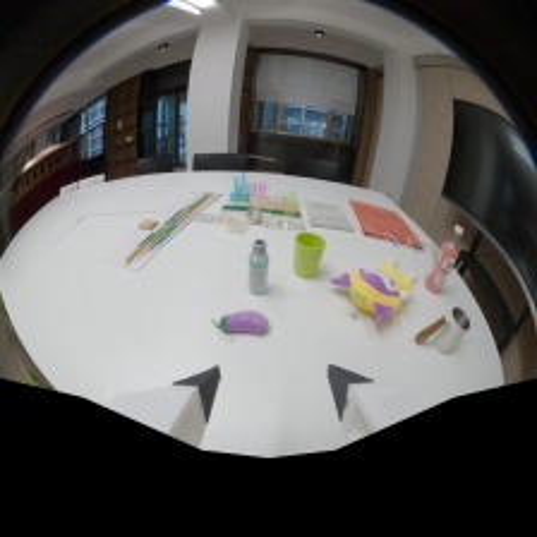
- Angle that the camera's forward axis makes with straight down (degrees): 51
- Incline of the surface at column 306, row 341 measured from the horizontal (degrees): 0
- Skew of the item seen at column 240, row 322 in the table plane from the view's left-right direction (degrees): 0
